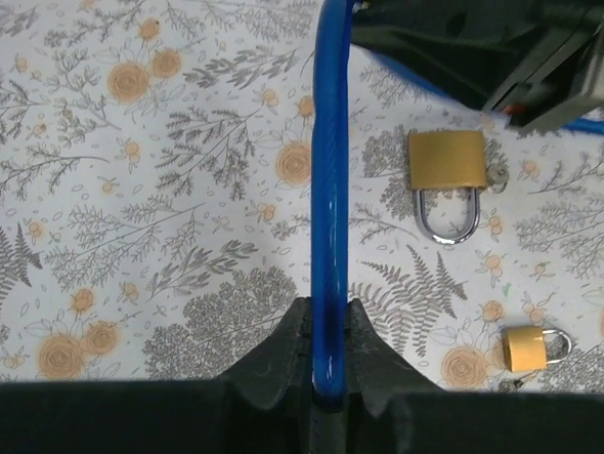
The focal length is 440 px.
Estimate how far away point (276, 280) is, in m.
0.399
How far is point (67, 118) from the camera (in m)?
0.416
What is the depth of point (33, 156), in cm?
41.4
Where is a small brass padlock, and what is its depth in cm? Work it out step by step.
Location: (522, 338)
Endpoints: (536, 326), (541, 369)
Span in the image = √((541 - 536)² + (369 - 326)²) = 43 px
Physical span ≈ 3.6 cm
Distance = focal length · physical span / span in the image = 440 · 3.6 / 43 = 36.8 cm
